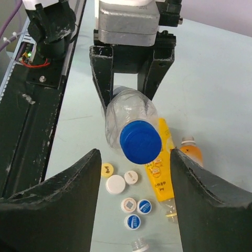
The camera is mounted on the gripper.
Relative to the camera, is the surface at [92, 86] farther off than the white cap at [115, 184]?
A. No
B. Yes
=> B
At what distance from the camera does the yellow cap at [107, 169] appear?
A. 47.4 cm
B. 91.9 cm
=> A
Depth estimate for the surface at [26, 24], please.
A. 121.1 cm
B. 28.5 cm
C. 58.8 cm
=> C
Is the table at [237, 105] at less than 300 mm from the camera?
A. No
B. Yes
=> A
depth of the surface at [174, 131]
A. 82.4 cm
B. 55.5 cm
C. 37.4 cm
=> B
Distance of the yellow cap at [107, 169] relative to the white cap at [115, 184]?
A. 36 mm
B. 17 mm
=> A
